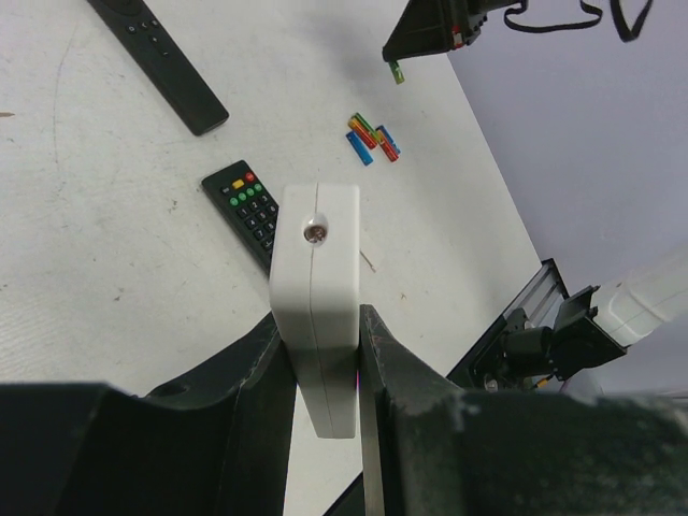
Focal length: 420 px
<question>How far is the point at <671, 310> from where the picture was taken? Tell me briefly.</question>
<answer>0.43m.</answer>
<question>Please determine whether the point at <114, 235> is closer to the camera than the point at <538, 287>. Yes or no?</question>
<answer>Yes</answer>
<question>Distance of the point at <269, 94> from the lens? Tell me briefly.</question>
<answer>0.42m, roughly.</answer>
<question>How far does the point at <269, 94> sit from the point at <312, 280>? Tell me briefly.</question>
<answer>0.38m</answer>
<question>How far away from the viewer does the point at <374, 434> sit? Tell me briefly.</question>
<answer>The depth is 0.07m.</answer>
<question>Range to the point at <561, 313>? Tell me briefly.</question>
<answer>0.53m or so.</answer>
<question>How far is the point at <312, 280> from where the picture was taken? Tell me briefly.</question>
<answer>Its depth is about 0.09m.</answer>
